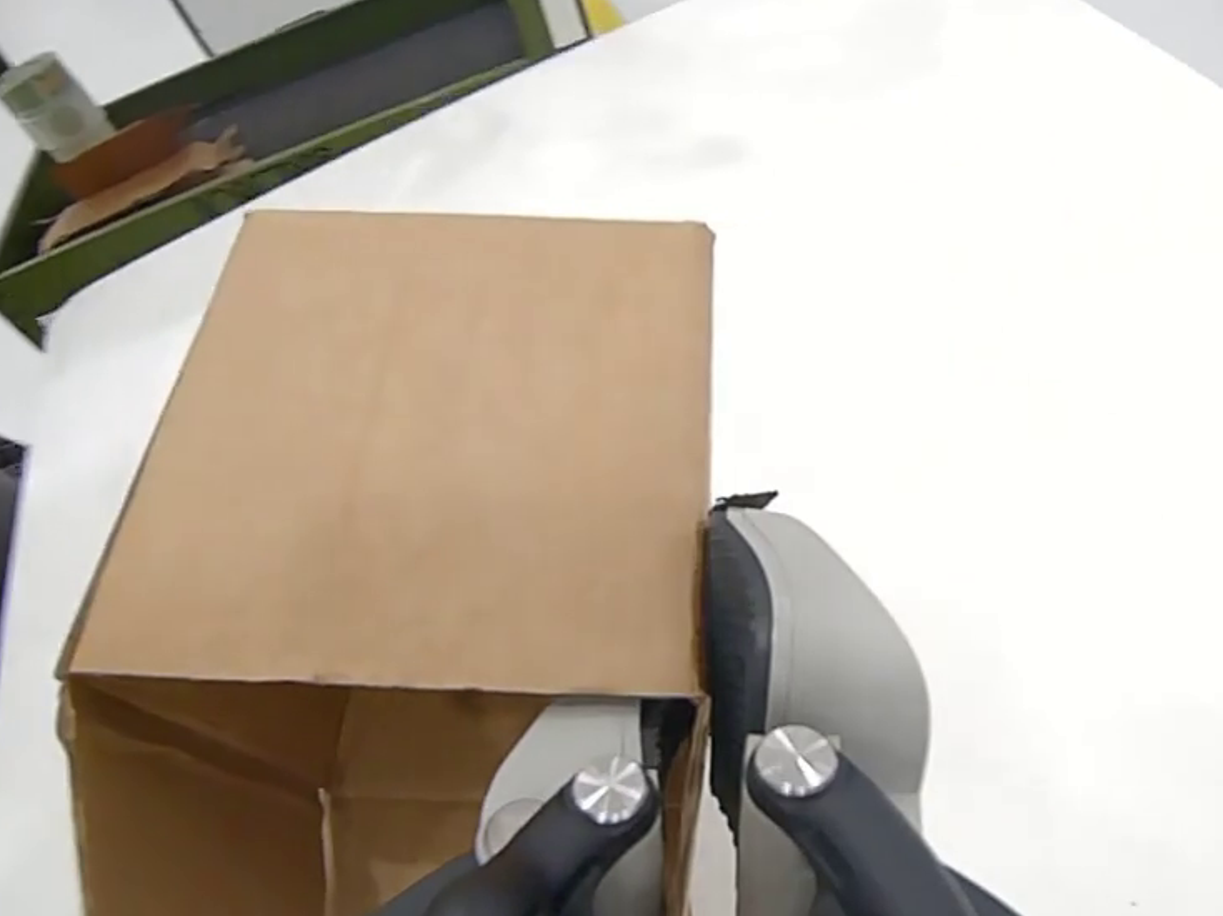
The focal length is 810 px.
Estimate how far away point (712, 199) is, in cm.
38.4
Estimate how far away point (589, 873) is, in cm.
8.0
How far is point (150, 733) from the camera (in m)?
0.117
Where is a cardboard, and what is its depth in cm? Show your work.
Position in the image: (417, 505)
Edge pixels: (73, 634), (701, 657)
Size in the image = √((701 − 73)² + (657 − 634)²) = 628 px
Physical size ≈ 7.9 cm
Distance = focal length × physical size / size in the image = 810 × 7.9 / 628 = 10.2 cm
